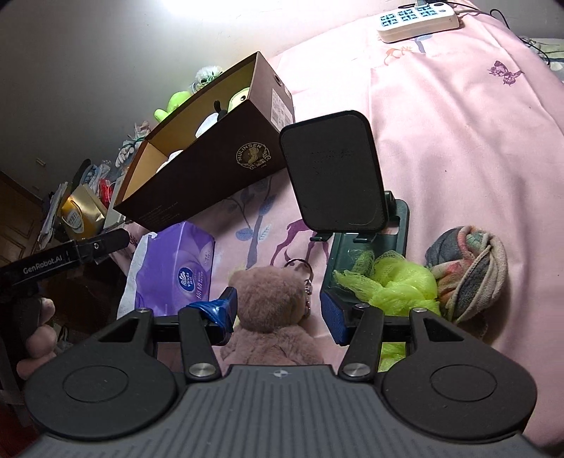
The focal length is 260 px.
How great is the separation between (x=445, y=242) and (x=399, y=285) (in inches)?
2.18

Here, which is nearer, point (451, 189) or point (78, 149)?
point (451, 189)

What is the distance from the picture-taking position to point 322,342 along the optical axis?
0.209 meters

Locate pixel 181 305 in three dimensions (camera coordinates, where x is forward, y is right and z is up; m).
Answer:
(0.269, -0.111, -0.085)

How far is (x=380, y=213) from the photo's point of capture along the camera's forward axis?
16.3 centimetres

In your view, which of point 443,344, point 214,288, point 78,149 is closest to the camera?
point 443,344

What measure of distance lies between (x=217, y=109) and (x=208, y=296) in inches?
11.62

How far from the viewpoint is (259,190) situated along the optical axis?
36.0cm

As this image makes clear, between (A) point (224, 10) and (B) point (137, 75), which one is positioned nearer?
(A) point (224, 10)

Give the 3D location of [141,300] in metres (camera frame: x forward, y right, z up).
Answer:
(0.270, -0.165, -0.084)

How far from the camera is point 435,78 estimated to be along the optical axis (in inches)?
10.16

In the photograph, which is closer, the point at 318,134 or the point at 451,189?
the point at 318,134

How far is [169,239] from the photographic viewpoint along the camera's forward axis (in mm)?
308

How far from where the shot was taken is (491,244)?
0.137 metres

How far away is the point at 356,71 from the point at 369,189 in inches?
12.89

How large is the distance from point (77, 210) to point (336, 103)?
0.987 meters

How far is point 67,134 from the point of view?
953 mm

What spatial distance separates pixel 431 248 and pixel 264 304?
0.136 m

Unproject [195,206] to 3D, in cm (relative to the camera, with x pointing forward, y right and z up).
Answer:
(40.6, -13.9, 3.6)

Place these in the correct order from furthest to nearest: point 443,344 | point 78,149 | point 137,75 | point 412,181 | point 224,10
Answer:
point 78,149 > point 137,75 > point 224,10 > point 412,181 > point 443,344

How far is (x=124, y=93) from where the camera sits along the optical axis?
76.0 cm

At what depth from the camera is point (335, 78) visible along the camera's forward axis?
1.309 feet

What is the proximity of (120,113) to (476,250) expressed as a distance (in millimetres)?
1168
